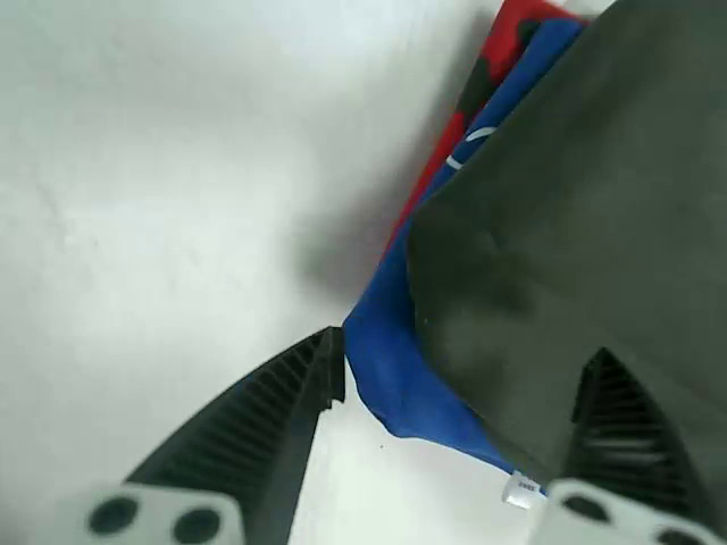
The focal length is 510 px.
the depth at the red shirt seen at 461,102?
Approx. 17.6 centimeters.
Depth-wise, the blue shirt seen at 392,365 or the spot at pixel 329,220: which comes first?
The blue shirt seen at 392,365.
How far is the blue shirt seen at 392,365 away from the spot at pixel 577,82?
Approx. 9.7 centimeters.
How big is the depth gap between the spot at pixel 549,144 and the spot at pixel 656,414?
Approx. 4.8 centimeters.
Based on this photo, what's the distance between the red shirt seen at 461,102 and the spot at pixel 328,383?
Approx. 10.8 centimeters.
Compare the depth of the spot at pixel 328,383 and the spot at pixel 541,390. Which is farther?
The spot at pixel 541,390.
